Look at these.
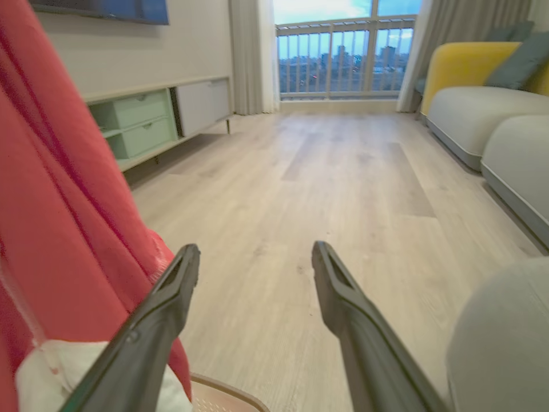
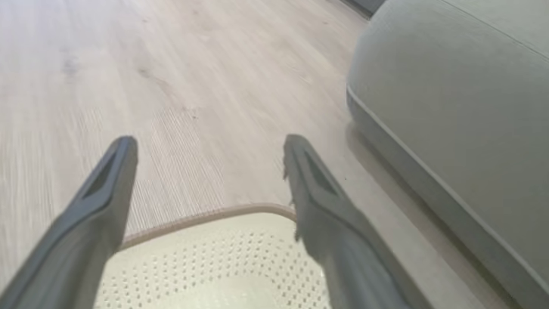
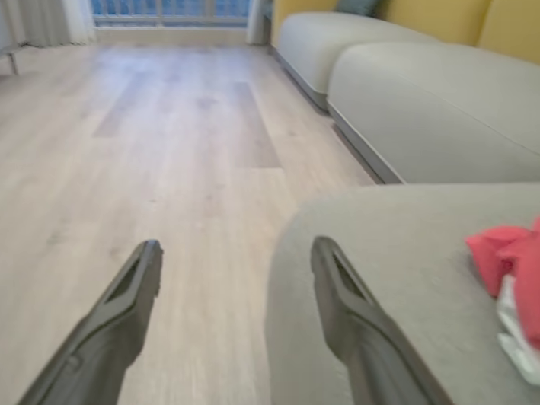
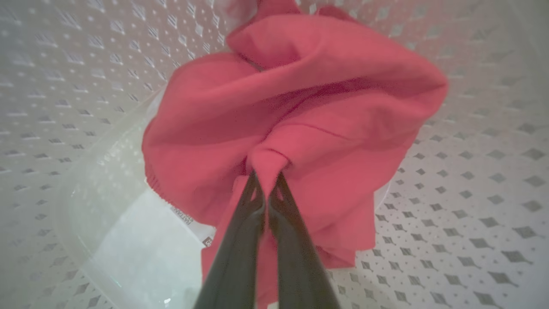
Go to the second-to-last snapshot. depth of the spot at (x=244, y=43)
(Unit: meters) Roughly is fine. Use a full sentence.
The camera sees the spot at (x=244, y=43) at a depth of 3.7m.

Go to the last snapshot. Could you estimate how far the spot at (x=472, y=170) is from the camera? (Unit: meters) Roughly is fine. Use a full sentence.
The spot at (x=472, y=170) has a depth from the camera of 0.1m.

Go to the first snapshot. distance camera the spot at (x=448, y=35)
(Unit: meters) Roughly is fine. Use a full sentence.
The distance between the lens and the spot at (x=448, y=35) is 3.1m.

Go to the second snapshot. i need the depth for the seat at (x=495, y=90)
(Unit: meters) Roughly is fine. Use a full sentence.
The seat at (x=495, y=90) lies at roughly 0.5m from the camera.

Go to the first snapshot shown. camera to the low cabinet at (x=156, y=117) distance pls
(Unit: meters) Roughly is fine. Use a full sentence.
Along the camera's viewing axis, the low cabinet at (x=156, y=117) is 1.7m out.

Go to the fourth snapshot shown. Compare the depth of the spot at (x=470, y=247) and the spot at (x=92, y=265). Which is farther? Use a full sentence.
Out of the spot at (x=470, y=247) and the spot at (x=92, y=265), the one further from the camera is the spot at (x=92, y=265).

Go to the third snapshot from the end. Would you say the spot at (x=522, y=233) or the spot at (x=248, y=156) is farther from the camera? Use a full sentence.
Between the spot at (x=522, y=233) and the spot at (x=248, y=156), the object deeper in the scene is the spot at (x=248, y=156).

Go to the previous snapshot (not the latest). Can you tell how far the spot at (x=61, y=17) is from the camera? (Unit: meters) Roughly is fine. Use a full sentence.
The depth at the spot at (x=61, y=17) is 3.2m.

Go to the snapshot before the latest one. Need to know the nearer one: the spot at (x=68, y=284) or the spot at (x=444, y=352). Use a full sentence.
The spot at (x=68, y=284) and the spot at (x=444, y=352) differ in depth, and the closer of them is the spot at (x=444, y=352).

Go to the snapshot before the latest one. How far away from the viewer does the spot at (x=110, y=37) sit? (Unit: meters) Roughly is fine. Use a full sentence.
From where the picture was taken, the spot at (x=110, y=37) is about 3.5m away.

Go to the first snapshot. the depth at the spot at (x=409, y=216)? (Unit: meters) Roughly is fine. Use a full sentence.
The camera sees the spot at (x=409, y=216) at a depth of 1.3m.

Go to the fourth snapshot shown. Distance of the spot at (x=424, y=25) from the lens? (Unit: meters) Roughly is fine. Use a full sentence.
The distance from the camera to the spot at (x=424, y=25) comes out to 0.1m.

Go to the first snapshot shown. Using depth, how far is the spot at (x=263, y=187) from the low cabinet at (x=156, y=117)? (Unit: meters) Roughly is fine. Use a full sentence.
The Euclidean distance from the spot at (x=263, y=187) to the low cabinet at (x=156, y=117) measures 0.8m.

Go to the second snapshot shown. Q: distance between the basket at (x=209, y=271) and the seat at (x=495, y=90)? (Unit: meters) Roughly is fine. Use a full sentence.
distance from the basket at (x=209, y=271) to the seat at (x=495, y=90) is roughly 0.5m

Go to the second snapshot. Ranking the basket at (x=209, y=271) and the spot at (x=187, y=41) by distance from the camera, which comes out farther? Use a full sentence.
Checking the basket at (x=209, y=271) against the spot at (x=187, y=41), the farther from the camera turns out to be the spot at (x=187, y=41).

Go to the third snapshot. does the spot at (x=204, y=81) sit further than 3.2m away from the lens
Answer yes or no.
no

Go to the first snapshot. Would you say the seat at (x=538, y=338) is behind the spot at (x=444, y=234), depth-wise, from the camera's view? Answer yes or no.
no

